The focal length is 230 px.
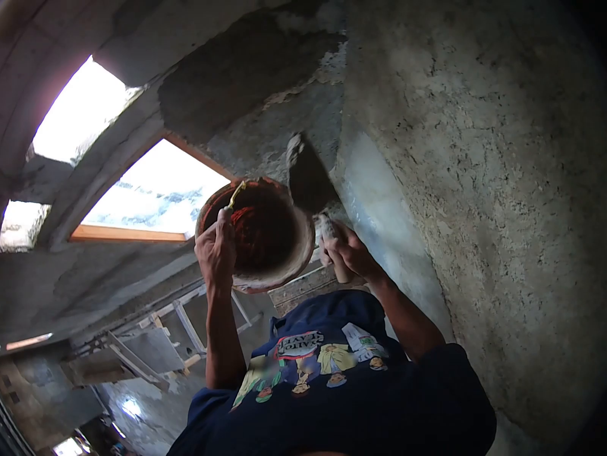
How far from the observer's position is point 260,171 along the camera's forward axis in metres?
1.309

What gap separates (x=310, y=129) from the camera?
3.838 ft

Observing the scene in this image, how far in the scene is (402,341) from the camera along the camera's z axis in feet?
1.286

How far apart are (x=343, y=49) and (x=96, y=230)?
1345mm

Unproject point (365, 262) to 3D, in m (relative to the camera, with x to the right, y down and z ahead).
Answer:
(0.115, 0.063, 0.419)

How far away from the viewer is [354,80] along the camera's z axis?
76.2cm

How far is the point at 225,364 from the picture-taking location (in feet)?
1.140

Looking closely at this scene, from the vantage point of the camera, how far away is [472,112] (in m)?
0.347

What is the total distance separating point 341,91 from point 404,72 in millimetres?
526

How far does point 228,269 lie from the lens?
1.146 ft

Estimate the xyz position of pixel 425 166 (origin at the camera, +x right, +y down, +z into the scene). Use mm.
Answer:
(403, -196, 671)

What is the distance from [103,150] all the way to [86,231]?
0.550 metres

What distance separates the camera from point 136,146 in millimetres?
565

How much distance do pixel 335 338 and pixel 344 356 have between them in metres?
0.074

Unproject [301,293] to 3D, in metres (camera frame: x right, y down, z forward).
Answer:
(-0.005, 0.230, 0.810)

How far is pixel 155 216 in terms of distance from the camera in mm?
1240

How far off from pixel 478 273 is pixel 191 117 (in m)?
1.037

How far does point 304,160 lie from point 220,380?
1.438 feet
